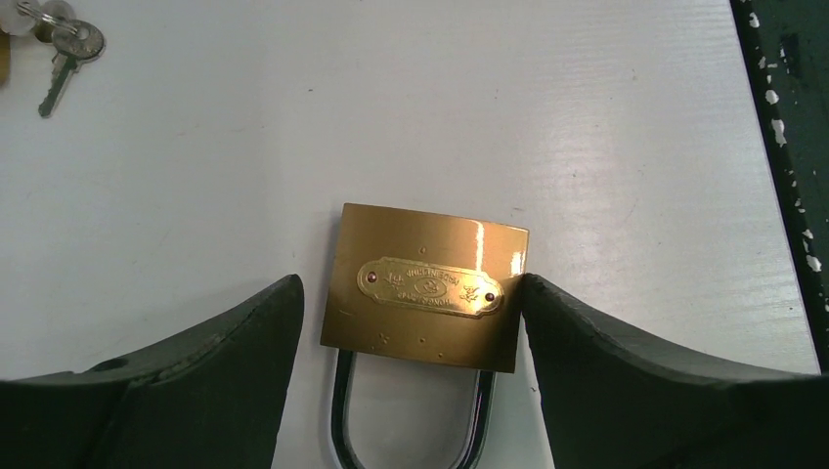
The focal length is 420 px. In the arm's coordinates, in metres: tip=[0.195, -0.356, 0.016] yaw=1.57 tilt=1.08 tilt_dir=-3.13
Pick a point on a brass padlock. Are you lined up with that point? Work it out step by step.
Brass padlock: at (427, 274)
Spot straight below the gripper: (412, 285)
Error right in the picture ≈ 0.006 m
Error up in the picture ≈ 0.003 m
Picture right, in the arm's axes = (cos(yaw), sin(yaw)) = (cos(1.57), sin(1.57)) = (0.001, 1.000)
Picture up, in the arm's axes = (-sin(yaw), cos(yaw)) = (-1.000, 0.001)
Move = error right × picture right + error up × picture up = 0.006 × (0.001, 1.000) + 0.003 × (-1.000, 0.001) = (-0.003, 0.006) m
Target = tip + move = (0.195, -0.356) + (-0.003, 0.006) = (0.192, -0.350) m
Distance to move = √((-0.003)² + 0.006²) = 0.007 m
Lined up (within 0.02 m)? 0.007 < 0.02, so yes
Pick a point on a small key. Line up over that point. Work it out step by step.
Small key: at (81, 46)
Spot straight below the gripper: (412, 285)
Error right in the picture ≈ -0.138 m
Error up in the picture ≈ 0.100 m
Picture right, in the arm's axes = (cos(yaw), sin(yaw)) = (cos(1.57), sin(1.57)) = (0.001, 1.000)
Picture up, in the arm's axes = (-sin(yaw), cos(yaw)) = (-1.000, 0.001)
Move = error right × picture right + error up × picture up = -0.138 × (0.001, 1.000) + 0.100 × (-1.000, 0.001) = (-0.100, -0.138) m
Target = tip + move = (0.195, -0.356) + (-0.100, -0.138) = (0.095, -0.494) m
Distance to move = √((-0.100)² + (-0.138)²) = 0.170 m
Lined up already (within 0.02 m)? 0.170 ≥ 0.02, so no
